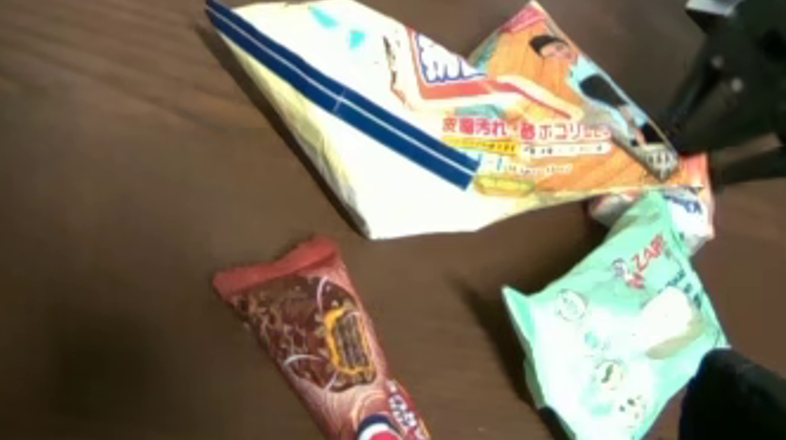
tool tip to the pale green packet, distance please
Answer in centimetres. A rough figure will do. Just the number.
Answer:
24
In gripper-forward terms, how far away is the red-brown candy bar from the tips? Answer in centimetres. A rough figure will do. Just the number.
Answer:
15
